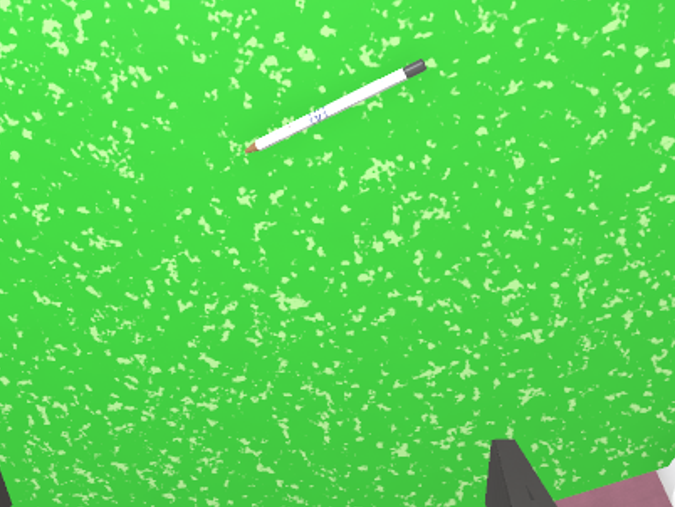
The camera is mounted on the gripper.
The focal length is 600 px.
additional distance pixel x=477, y=339 beyond the pencil seen at x=338, y=106 ... 7.2cm
additional distance pixel x=563, y=480 beyond pixel x=128, y=2 ... 13.2cm
pixel x=459, y=271 depth ... 40.0cm
depth at pixel x=230, y=207 ... 39.7cm
pixel x=647, y=180 distance from lens ... 35.7cm
camera depth of pixel x=26, y=44 ... 36.3cm
